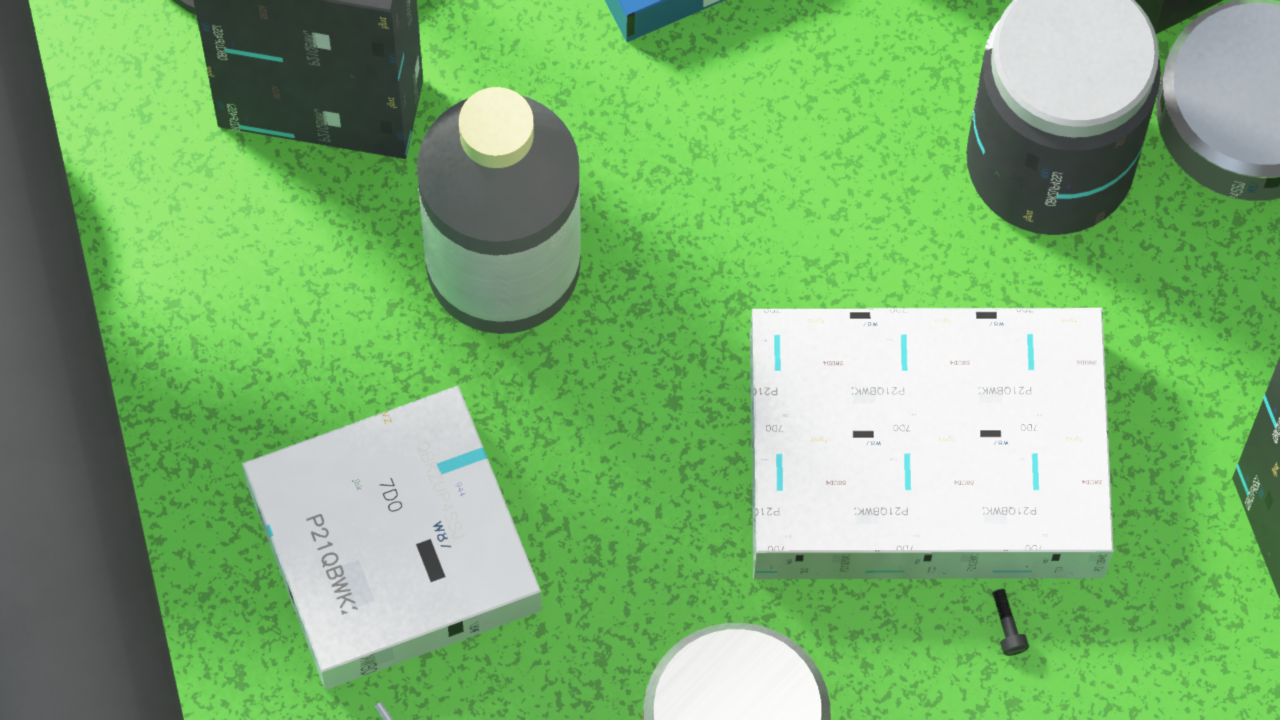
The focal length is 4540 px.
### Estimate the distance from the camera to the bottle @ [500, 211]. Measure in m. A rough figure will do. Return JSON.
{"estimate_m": 1.9}

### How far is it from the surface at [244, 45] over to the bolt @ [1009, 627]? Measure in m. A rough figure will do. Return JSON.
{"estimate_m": 0.4}

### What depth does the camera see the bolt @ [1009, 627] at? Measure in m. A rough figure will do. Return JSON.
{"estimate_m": 1.9}

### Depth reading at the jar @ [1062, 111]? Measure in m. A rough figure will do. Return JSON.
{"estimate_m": 1.9}

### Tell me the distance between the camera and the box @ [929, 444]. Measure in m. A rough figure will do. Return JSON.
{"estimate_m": 1.9}

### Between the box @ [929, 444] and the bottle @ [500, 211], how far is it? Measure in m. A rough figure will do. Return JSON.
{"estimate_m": 0.2}

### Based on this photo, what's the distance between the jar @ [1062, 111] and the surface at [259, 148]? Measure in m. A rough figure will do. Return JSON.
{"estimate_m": 0.4}

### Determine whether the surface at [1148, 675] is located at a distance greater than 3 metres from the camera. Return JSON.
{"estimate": false}

